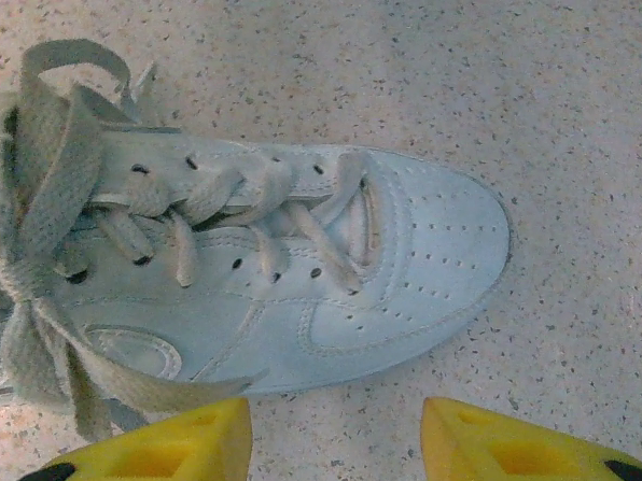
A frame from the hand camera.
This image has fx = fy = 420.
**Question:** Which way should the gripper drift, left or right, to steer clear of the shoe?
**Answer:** Right

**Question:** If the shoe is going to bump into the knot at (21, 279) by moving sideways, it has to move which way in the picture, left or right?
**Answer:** Left

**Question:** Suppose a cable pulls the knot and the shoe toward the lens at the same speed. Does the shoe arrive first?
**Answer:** No

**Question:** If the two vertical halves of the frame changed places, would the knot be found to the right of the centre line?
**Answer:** Yes

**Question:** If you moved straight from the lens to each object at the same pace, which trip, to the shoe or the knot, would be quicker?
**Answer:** The knot

